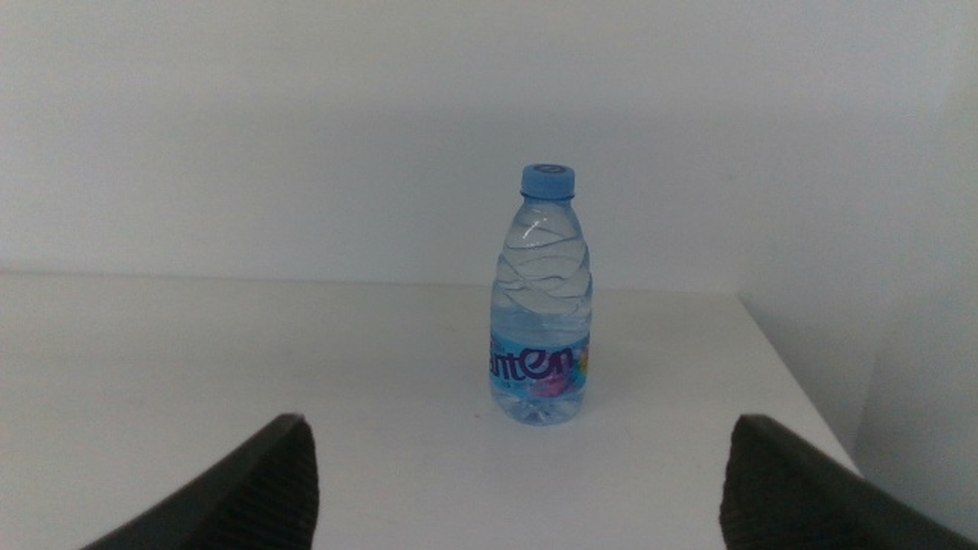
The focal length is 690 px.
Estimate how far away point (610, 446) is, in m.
0.44
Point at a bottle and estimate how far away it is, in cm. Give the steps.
Position in the image: (538, 306)
Endpoints: (538, 425), (545, 164)
Apparent size = sqrt((545 - 538)^2 + (425 - 164)^2) = 261 px
Real size: about 17.0 cm
Depth = focal length * real size / apparent size = 690 * 17.0 / 261 = 44.9 cm
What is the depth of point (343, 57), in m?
0.60
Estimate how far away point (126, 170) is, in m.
0.65
